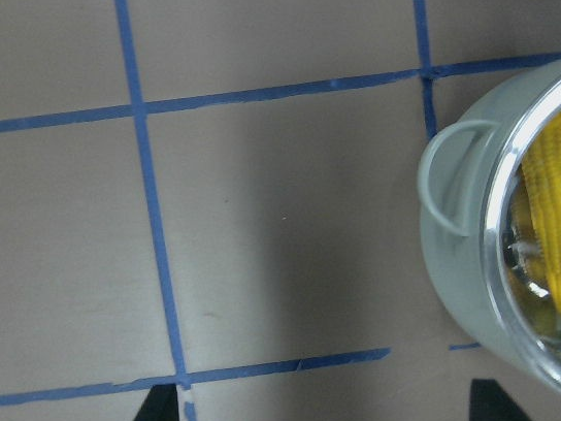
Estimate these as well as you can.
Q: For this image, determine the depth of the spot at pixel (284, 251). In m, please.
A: ~0.411 m.
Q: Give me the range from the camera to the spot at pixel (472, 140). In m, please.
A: ~0.305 m.
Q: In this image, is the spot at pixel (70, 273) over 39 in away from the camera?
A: No.
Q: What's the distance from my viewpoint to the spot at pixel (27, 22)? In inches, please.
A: ~15.7 in.
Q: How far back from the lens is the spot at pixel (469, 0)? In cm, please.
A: ~40.0 cm.
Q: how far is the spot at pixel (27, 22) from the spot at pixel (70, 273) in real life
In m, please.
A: ~0.213 m.
